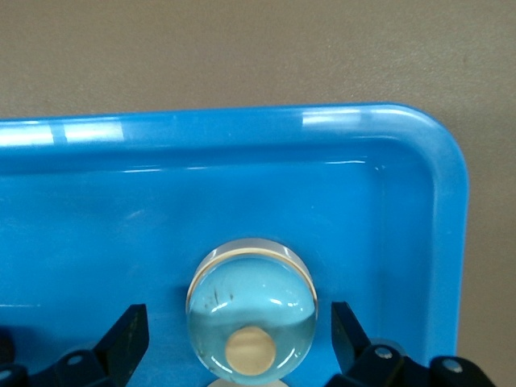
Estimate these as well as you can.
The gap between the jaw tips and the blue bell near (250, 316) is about 4.1 centimeters.
